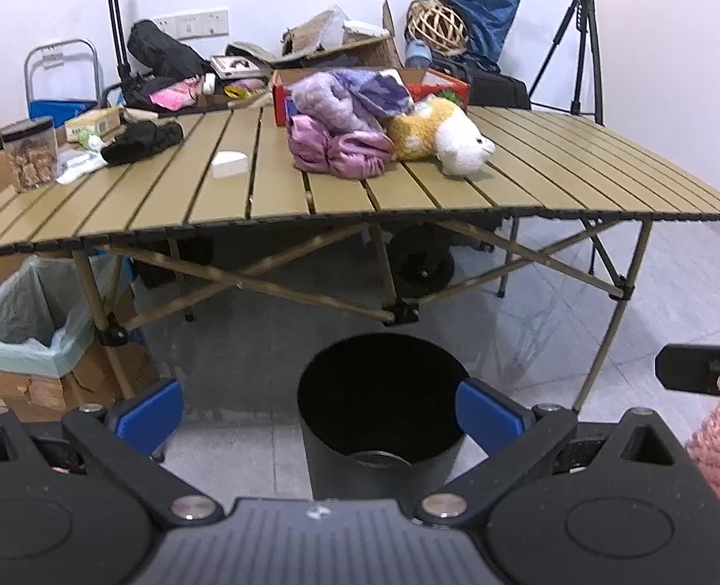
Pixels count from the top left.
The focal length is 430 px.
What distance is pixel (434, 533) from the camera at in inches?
2.2

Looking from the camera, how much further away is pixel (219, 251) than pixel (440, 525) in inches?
49.2

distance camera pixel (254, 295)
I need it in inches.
44.3

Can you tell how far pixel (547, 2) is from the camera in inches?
49.4

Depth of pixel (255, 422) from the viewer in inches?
30.9

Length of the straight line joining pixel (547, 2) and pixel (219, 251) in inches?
60.5

